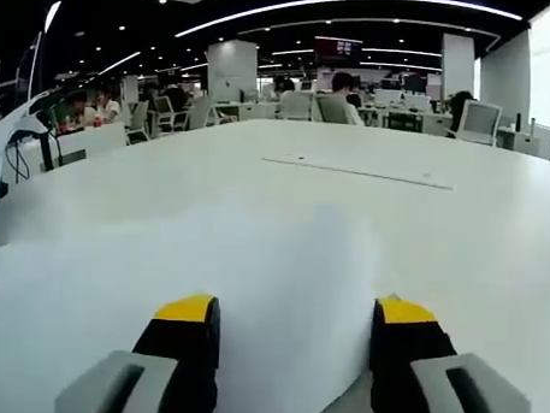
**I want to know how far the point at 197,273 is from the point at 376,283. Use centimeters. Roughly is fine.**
11

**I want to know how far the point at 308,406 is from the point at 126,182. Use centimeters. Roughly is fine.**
37

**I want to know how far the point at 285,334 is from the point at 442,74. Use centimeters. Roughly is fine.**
584

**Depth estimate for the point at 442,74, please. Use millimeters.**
3903

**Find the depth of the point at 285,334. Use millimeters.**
114

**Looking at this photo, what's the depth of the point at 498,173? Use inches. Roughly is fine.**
13

